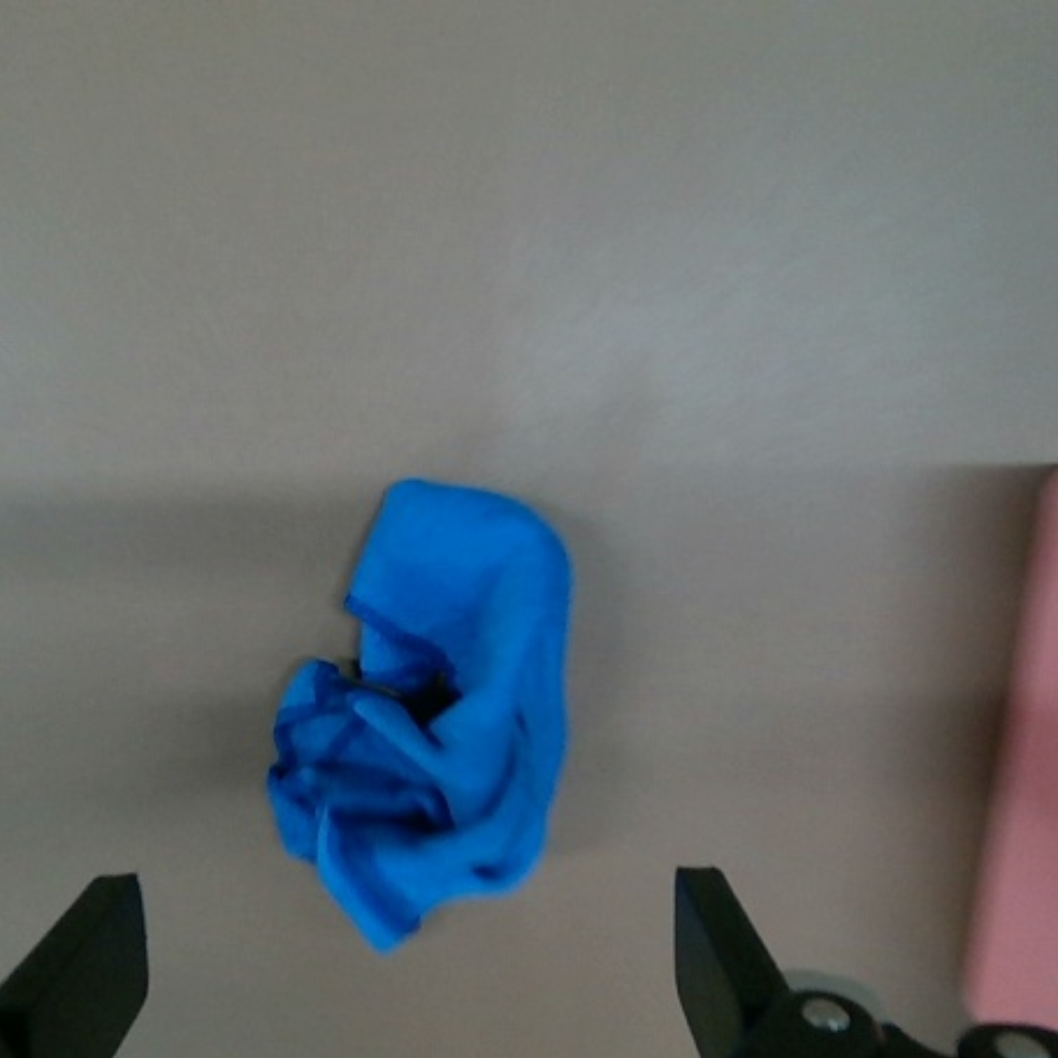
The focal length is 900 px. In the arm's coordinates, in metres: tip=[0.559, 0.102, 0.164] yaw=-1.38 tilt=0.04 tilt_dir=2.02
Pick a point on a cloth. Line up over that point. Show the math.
Cloth: pixel (414, 771)
Where the gripper would land: (448, 693)
Offset right in the image ≈ -0.011 m
Offset up in the image ≈ -0.025 m
Image right, in the arm's axes = (cos(yaw), sin(yaw)) = (cos(-1.38), sin(-1.38)) = (0.190, -0.982)
Image up, in the arm's axes = (-sin(yaw), cos(yaw)) = (0.982, 0.190)
Move = offset right * image right + offset up * image up = -0.011 * (0.190, -0.982) + (-0.025) * (0.982, 0.190) = (-0.027, 0.006) m
New position = tip + move = (0.559, 0.102) + (-0.027, 0.006) = (0.532, 0.108) m
Distance to move = sqrt((-0.027)^2 + 0.006^2) = 0.028 m
Lined up before moving (within 0.02 m)? 0.028 >= 0.02, so no
